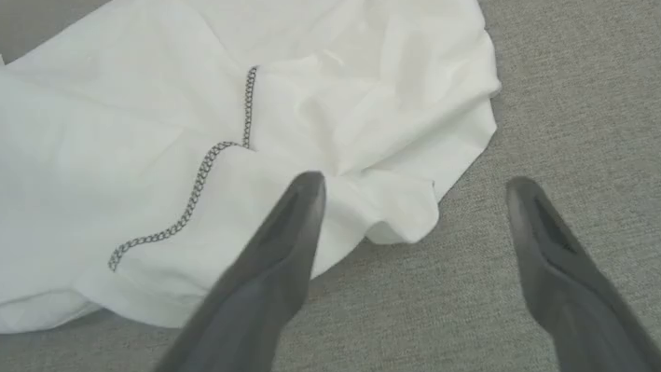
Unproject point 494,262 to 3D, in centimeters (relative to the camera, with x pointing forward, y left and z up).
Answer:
(17.8, -6.5, -3.1)

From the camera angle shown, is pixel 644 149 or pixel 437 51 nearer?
pixel 644 149

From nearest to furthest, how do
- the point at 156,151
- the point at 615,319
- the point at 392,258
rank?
the point at 615,319, the point at 392,258, the point at 156,151

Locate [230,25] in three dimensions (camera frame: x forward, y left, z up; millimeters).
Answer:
(270, 57, 93)

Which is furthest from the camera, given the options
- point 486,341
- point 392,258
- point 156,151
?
point 156,151

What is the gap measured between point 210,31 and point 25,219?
0.131 metres

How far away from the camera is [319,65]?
22.7cm

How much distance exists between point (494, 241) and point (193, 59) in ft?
0.593

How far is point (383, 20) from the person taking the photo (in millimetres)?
225

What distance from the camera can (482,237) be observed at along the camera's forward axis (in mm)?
182

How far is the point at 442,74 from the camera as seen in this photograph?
19.9 centimetres

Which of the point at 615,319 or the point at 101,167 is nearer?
the point at 615,319

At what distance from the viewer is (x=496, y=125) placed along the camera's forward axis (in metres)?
0.195

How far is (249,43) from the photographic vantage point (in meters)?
0.259

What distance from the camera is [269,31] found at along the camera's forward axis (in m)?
0.258

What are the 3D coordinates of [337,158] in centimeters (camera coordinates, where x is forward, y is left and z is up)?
(19.7, -0.4, 1.2)

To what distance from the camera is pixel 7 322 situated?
0.239 m

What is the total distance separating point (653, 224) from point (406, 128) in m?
0.104

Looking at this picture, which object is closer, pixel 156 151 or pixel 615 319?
pixel 615 319

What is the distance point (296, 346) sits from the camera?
0.195 m

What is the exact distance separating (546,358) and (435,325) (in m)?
0.042

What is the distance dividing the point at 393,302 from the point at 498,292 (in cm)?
4.1

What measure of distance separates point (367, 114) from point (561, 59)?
0.095 metres
